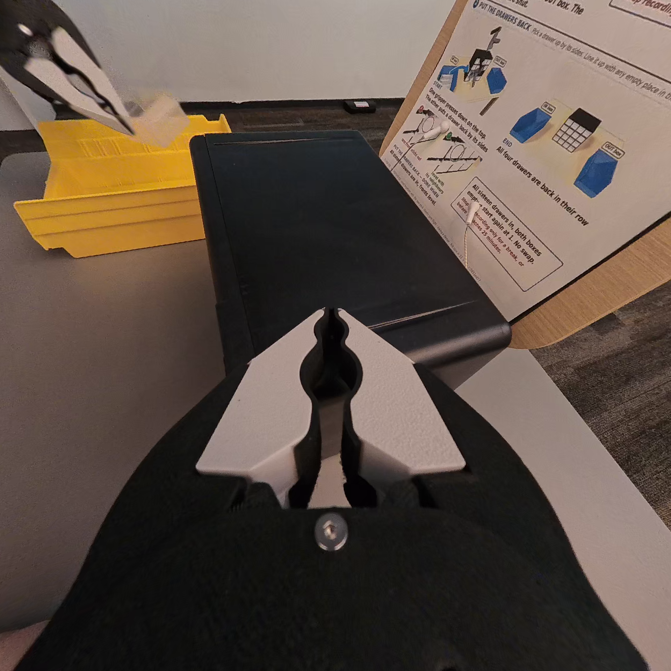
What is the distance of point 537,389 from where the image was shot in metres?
0.39

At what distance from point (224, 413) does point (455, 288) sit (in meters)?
0.15

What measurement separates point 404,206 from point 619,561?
1.381ft

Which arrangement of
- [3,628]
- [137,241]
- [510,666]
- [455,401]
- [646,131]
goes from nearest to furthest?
[510,666] → [455,401] → [646,131] → [3,628] → [137,241]

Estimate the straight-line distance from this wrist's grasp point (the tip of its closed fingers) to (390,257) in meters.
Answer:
0.07

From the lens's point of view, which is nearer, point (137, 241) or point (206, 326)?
point (206, 326)

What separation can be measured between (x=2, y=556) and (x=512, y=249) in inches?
20.75

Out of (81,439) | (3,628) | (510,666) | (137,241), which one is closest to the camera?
(510,666)

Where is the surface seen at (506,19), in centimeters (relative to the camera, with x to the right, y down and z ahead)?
(15.2, -28.1, 25.0)

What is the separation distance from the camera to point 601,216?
203 millimetres

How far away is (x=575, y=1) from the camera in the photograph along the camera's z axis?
0.688ft

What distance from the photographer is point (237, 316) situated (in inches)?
5.93

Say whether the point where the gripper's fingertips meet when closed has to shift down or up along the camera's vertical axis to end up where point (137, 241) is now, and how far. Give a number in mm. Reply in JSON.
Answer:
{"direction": "up", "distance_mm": 134}

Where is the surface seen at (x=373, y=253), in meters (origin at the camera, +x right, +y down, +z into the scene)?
(0.026, -0.055, 0.188)

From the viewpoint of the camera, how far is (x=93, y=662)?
0.04m

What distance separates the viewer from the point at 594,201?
0.675 feet

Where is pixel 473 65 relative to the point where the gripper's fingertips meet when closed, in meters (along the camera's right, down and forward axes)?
(0.138, -0.254, 0.125)

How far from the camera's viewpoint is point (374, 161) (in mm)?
253

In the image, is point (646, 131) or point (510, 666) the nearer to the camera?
point (510, 666)

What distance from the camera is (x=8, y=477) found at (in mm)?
278

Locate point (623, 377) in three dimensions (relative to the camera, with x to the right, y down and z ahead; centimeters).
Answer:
(131.8, 19.1, 128.9)

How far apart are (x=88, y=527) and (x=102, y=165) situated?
56.6cm

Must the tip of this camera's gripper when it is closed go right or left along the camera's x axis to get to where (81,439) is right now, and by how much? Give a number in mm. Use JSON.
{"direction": "left", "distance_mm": 271}

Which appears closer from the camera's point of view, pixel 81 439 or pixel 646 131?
pixel 646 131

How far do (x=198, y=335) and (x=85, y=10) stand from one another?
109.60 inches

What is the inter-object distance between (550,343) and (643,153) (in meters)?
0.14

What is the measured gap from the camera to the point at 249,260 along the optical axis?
173 millimetres
